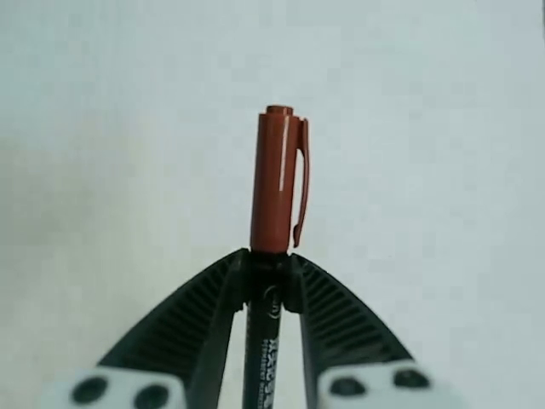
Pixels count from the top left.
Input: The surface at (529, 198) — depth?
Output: around 351 mm
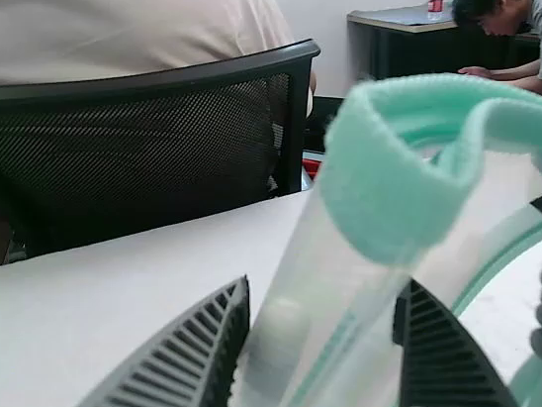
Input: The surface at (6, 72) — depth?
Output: around 476 mm
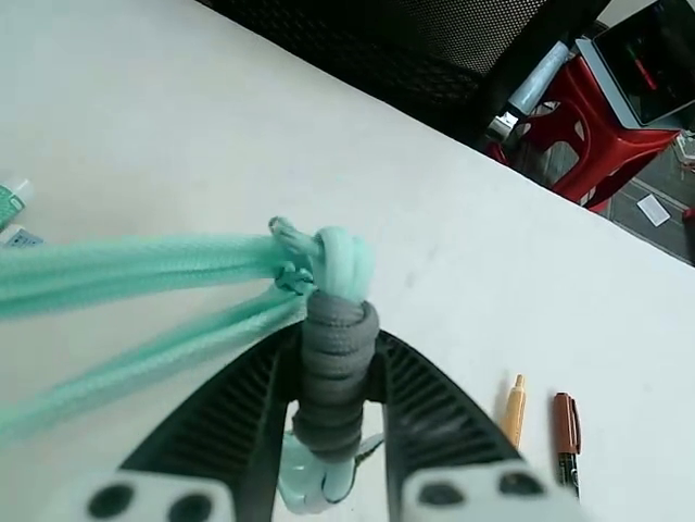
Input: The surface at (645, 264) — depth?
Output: around 452 mm
